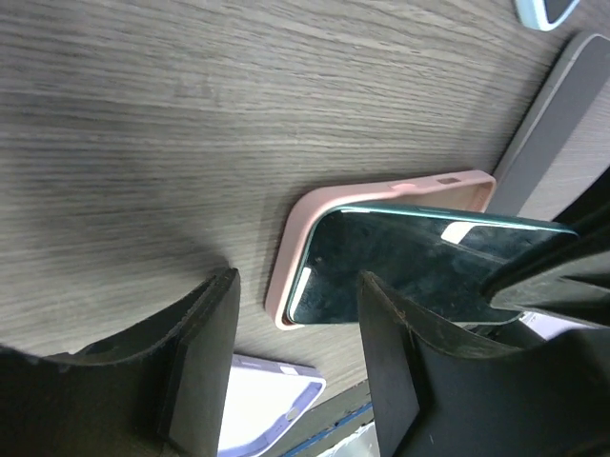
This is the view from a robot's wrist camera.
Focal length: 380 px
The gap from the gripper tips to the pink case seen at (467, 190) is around 129mm.
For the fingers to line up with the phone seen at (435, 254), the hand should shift 66mm right.
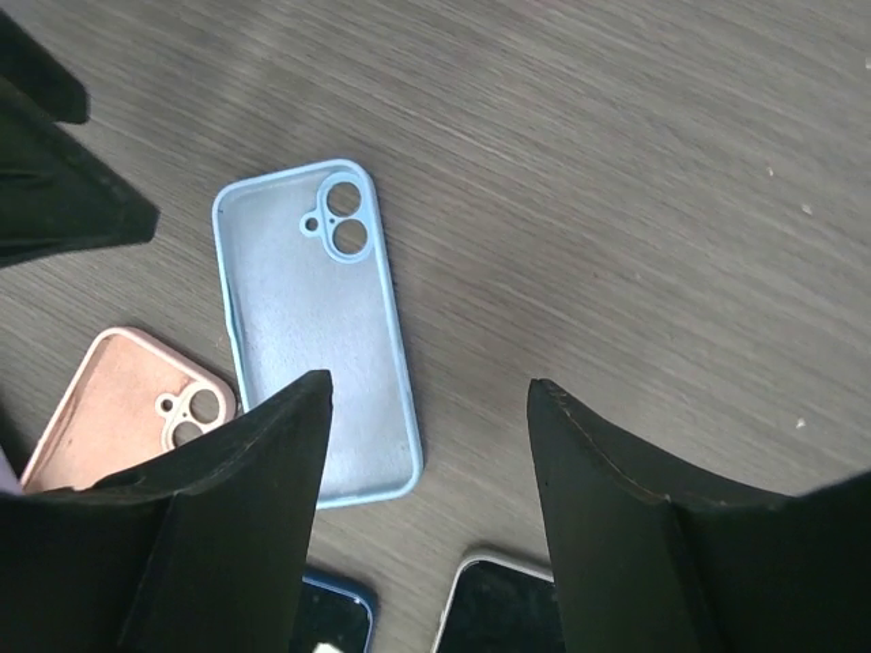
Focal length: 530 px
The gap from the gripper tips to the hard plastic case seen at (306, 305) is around 116mm.
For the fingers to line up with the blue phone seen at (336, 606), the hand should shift 42mm left.
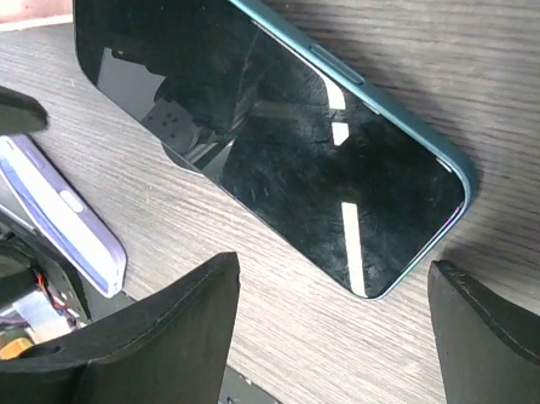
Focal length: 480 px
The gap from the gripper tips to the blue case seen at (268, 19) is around 75mm.
